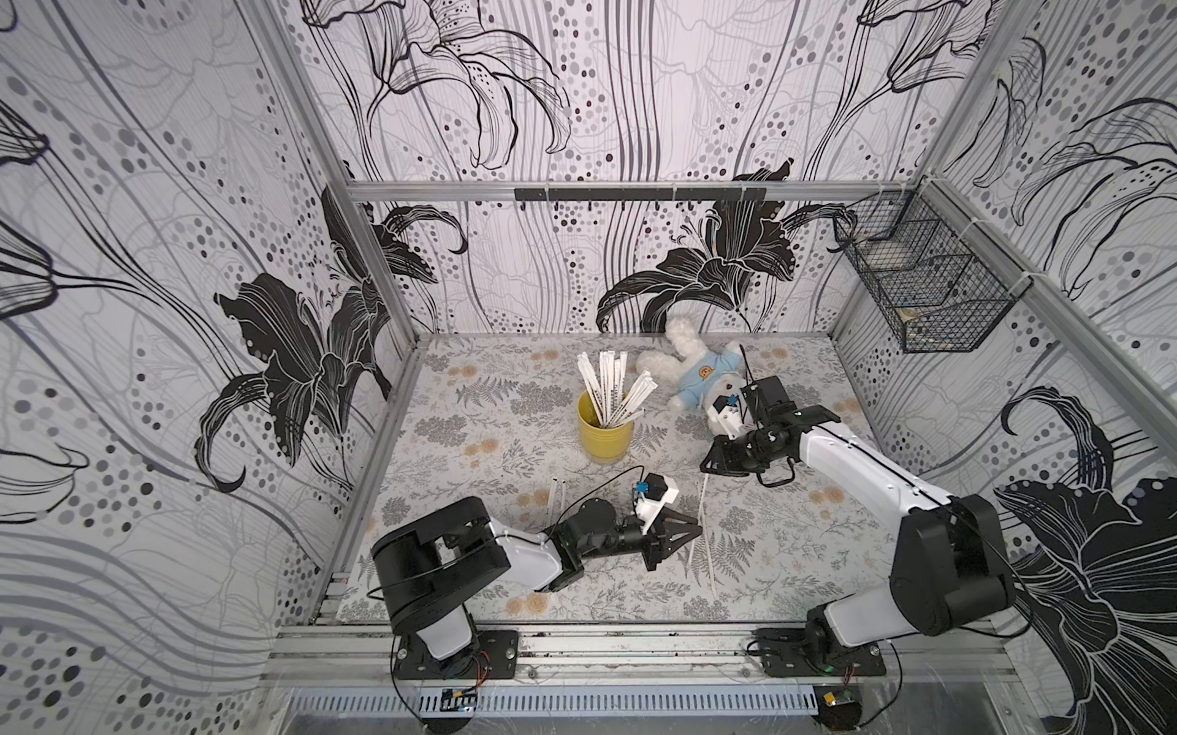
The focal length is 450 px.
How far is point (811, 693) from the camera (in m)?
0.722
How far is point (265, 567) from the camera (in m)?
0.758
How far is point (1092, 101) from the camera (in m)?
0.624
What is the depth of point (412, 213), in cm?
99.9
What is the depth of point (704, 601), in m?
0.809
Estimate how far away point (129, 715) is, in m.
0.538
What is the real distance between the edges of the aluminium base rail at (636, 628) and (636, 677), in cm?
7.2
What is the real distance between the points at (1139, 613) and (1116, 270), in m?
0.444
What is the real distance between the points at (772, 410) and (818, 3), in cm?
66.1
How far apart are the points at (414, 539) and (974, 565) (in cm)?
58.6
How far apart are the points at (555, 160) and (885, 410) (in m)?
0.954
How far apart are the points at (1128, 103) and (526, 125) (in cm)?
88.4
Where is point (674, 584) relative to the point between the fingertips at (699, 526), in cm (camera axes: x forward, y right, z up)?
7.7, -3.0, -13.3
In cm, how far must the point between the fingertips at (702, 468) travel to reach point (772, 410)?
21.6
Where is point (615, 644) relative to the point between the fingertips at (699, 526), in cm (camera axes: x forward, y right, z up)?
1.2, -14.1, -20.6
